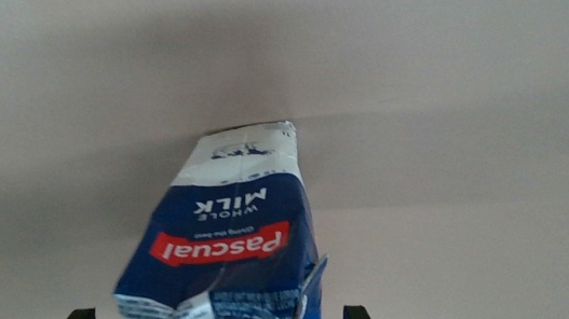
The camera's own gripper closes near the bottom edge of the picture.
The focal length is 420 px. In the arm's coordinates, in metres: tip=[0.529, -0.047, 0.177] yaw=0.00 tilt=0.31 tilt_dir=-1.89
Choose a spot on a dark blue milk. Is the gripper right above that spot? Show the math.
Dark blue milk: at (225, 259)
Spot straight below the gripper: (220, 314)
Error right in the image ≈ 0.002 m
Error up in the image ≈ 0.025 m
Image right, in the arm's axes = (cos(yaw), sin(yaw)) = (cos(0.00), sin(0.00)) = (1.000, 0.000)
Image up, in the arm's axes = (-sin(yaw), cos(yaw)) = (0.000, 1.000)
Move = error right * image right + error up * image up = 0.002 * (1.000, 0.000) + 0.025 * (0.000, 1.000) = (0.002, 0.025) m
New position = tip + move = (0.529, -0.047) + (0.002, 0.025) = (0.531, -0.022) m
Length of the move = sqrt(0.002^2 + 0.025^2) = 0.025 m
Lined up (within 0.02 m)? 0.025 >= 0.02, so no
